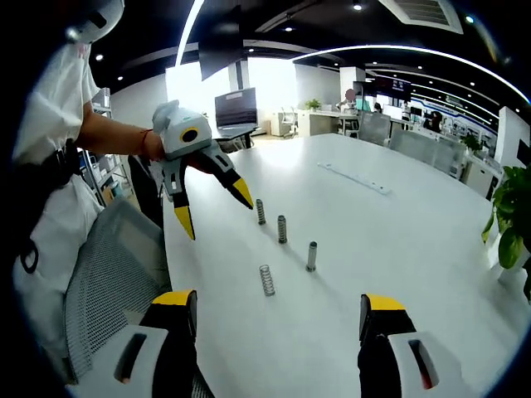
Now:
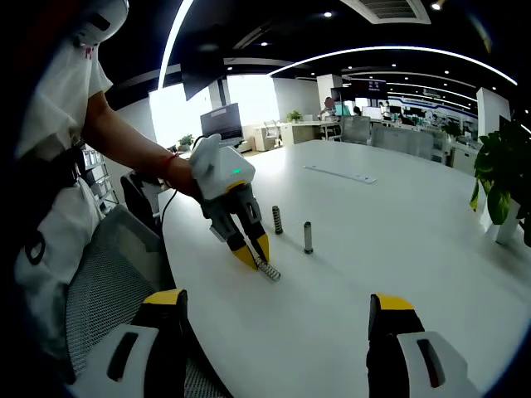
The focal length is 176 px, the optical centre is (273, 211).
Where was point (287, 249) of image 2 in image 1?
[288, 261]
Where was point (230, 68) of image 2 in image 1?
[251, 50]
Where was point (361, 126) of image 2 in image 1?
[380, 123]
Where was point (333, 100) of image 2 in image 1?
[355, 93]
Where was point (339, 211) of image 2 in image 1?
[348, 224]
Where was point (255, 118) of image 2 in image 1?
[272, 103]
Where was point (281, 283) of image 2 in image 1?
[277, 299]
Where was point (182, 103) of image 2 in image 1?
[198, 82]
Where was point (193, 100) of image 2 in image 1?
[209, 80]
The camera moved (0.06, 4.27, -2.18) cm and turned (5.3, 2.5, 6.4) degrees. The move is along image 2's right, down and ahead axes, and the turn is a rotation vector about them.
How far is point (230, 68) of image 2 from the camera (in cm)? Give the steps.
Same point in image 1: (251, 50)
Lens distortion: too large to triangulate
Estimated depth: about 341.9 cm
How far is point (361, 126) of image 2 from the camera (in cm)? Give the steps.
Same point in image 1: (380, 123)
Lens distortion: too large to triangulate
Estimated depth: about 214.3 cm
